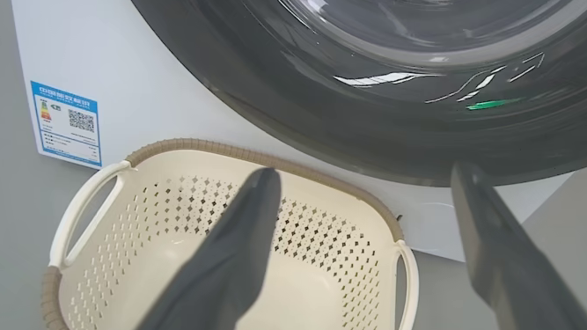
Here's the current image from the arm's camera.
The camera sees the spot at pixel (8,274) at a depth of 47 cm.
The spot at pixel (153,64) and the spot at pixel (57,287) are 19 cm apart.
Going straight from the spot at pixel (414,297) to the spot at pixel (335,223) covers 13 cm.
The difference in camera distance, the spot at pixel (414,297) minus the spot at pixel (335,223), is -11 cm.
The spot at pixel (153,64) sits 41 cm from the camera.
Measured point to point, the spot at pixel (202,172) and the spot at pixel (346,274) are 20 cm apart.
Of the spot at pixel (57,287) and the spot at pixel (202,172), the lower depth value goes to the spot at pixel (57,287).
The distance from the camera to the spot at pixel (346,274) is 52 cm.
